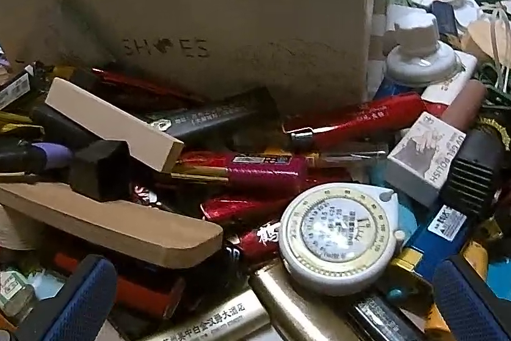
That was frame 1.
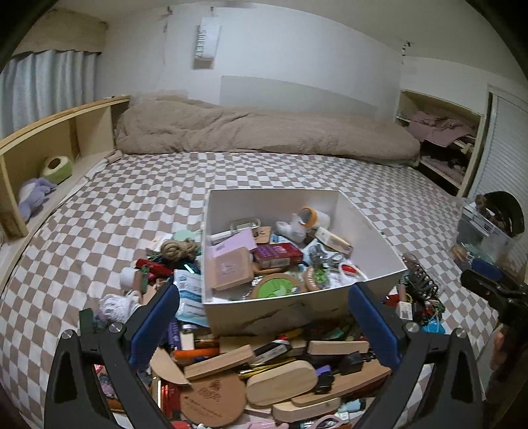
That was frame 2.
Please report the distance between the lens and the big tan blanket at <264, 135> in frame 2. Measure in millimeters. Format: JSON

{"estimate_mm": 969}

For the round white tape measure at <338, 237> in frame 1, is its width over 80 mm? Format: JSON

{"estimate": false}

